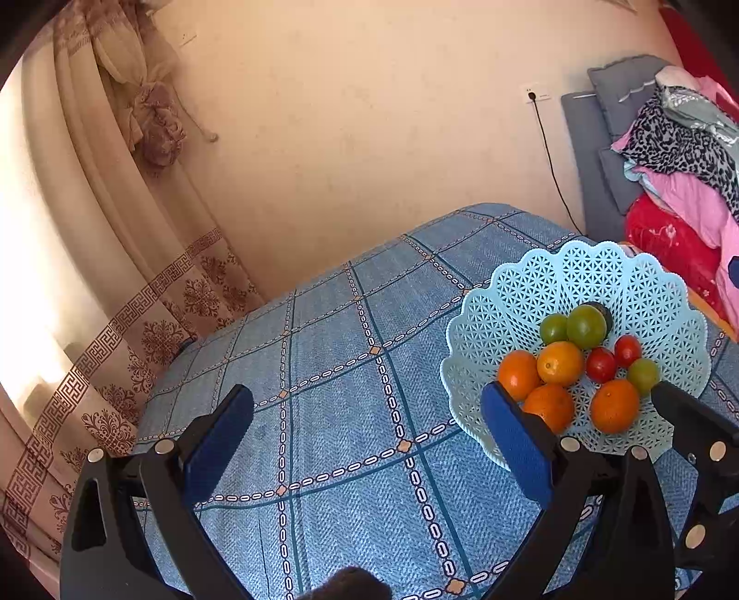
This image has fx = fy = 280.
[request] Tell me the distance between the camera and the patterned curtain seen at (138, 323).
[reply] Approximately 0.554 metres.
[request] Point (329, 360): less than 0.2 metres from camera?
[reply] No.
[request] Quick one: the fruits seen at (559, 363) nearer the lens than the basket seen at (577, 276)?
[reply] Yes.
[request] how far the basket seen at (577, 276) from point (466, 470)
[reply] Approximately 0.201 metres.
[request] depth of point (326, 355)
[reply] Approximately 0.354 metres.
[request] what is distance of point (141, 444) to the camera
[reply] Approximately 0.333 metres.
